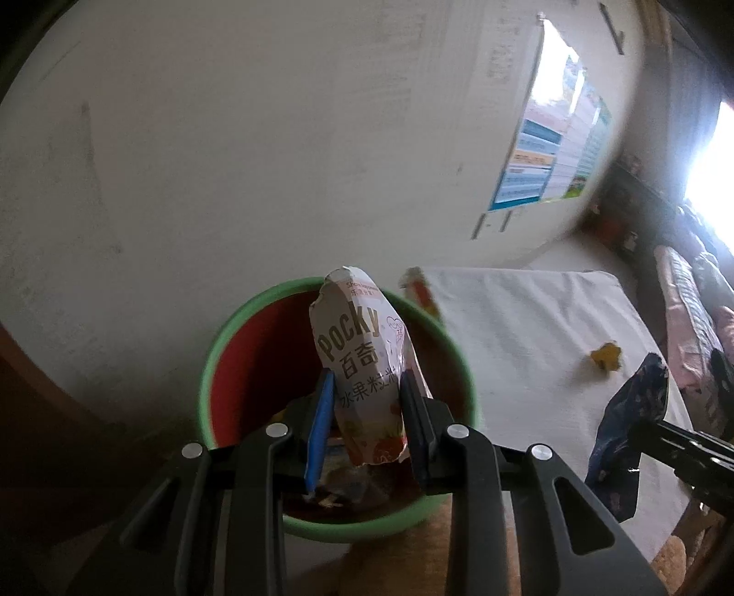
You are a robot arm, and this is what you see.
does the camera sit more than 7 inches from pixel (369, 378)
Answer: No.
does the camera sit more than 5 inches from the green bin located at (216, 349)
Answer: Yes.
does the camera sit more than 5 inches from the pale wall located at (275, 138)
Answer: Yes.
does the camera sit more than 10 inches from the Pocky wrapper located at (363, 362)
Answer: No.
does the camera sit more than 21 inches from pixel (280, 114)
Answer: No.
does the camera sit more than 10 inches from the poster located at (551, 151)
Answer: Yes.
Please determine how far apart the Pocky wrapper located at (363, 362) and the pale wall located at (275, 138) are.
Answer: 11.3 inches.
